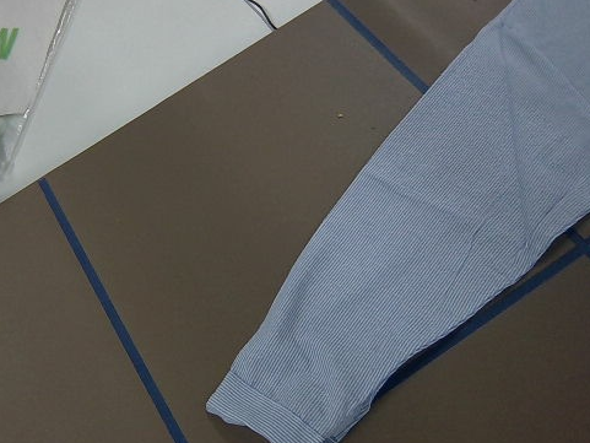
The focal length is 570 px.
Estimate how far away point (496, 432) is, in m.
0.47
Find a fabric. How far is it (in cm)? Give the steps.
Pixel: (525, 133)
Edges: (387, 139), (519, 276)
Size in the image = √((519 − 387)² + (276 − 139)²) = 190 px
Physical size ≈ 18.6 cm
Depth = focal length × physical size ÷ size in the image = 570 × 18.6 ÷ 190 = 55.8 cm
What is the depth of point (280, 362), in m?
0.52
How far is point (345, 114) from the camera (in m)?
0.61
